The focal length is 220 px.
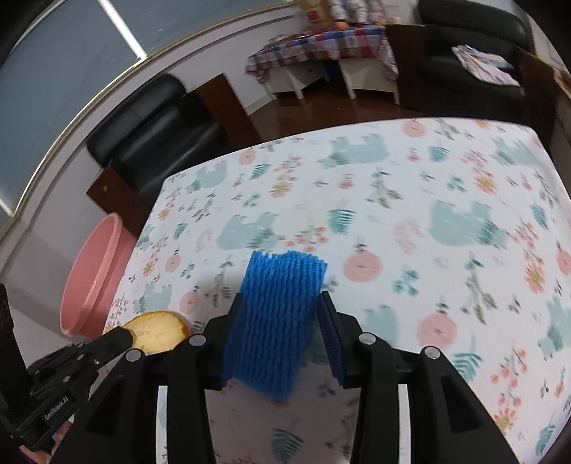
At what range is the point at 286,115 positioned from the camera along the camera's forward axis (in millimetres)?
1543

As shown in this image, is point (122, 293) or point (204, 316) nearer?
point (204, 316)

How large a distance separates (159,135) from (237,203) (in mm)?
1366

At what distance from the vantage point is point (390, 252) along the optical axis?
12.7 centimetres

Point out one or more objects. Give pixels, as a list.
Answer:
- net [278, 322]

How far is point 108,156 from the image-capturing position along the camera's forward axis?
3.438 feet

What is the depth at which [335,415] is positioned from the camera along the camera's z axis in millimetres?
83

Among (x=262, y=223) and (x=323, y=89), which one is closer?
(x=262, y=223)

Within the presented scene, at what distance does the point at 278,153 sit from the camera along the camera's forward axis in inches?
8.94

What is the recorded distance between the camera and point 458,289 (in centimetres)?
9.5

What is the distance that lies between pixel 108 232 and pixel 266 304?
0.374 m

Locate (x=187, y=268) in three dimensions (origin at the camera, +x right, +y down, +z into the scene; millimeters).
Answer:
(-92, 34, 192)

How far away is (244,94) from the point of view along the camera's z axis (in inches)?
67.85

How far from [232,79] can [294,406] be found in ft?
6.931

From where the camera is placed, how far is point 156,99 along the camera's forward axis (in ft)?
3.648

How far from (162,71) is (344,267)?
1.874 metres

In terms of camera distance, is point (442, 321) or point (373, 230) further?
point (373, 230)

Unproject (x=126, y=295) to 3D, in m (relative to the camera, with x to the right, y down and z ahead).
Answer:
(-0.187, 0.072, 0.204)
